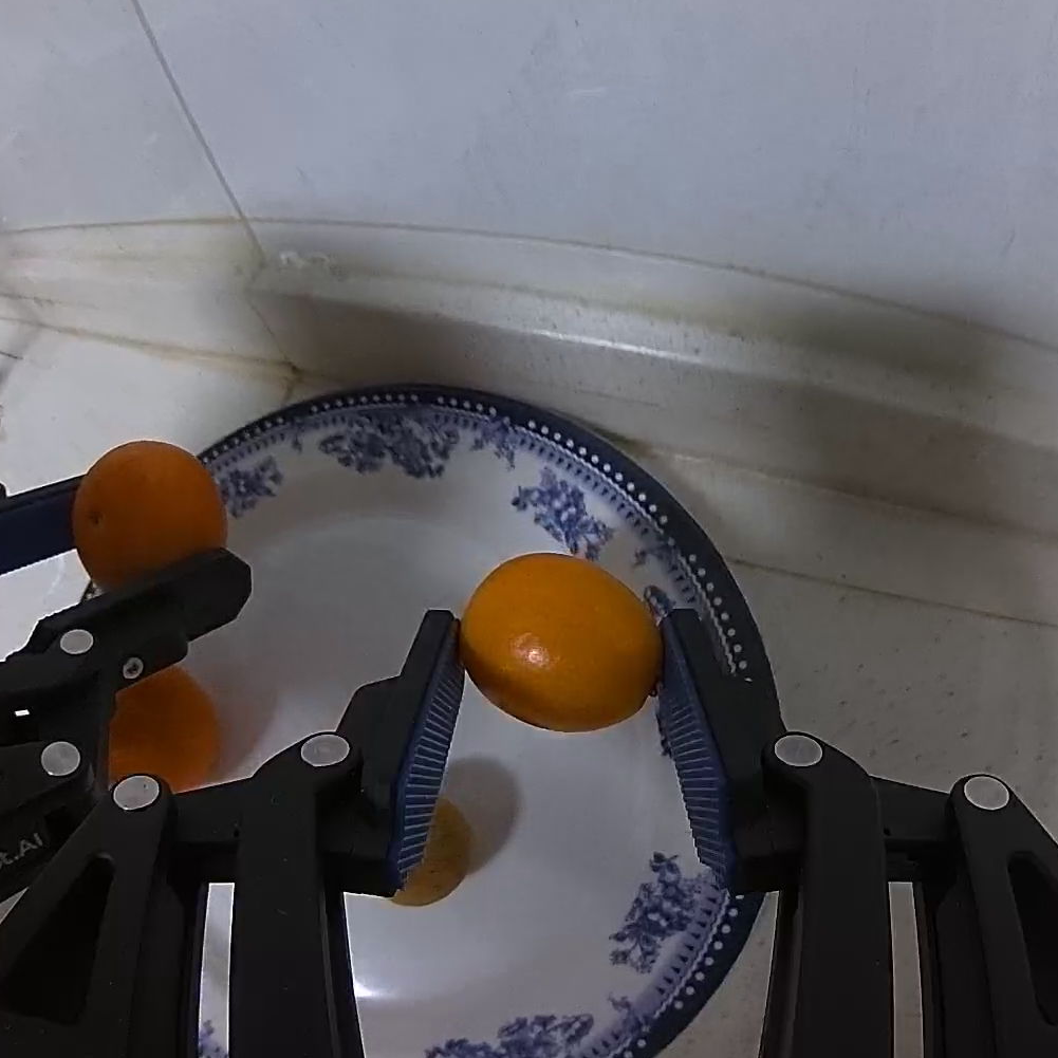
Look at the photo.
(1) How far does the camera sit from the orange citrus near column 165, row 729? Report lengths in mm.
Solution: 129 mm
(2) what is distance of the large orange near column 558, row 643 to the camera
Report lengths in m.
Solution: 0.104 m
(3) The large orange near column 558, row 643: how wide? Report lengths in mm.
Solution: 35 mm
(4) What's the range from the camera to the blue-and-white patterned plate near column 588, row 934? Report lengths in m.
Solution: 0.120 m
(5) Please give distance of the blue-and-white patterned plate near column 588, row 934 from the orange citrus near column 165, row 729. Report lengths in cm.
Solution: 11.3 cm
